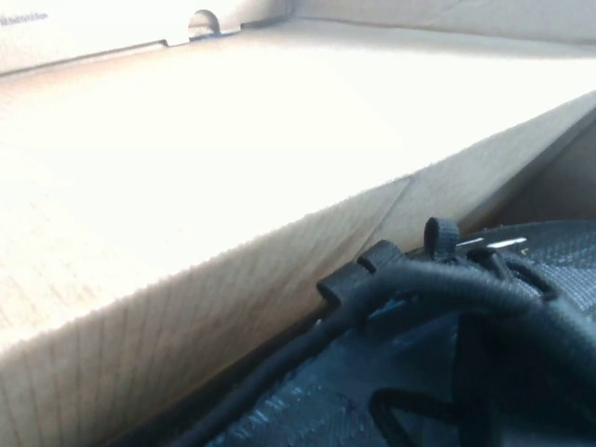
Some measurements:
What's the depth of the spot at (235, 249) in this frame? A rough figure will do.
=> roughly 11 cm
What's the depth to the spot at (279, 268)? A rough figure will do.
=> roughly 13 cm
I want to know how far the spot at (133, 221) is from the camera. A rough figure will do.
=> roughly 12 cm
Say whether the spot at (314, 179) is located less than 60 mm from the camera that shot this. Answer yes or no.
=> no
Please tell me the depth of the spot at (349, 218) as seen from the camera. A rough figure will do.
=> roughly 14 cm
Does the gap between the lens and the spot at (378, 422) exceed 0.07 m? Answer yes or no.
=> yes
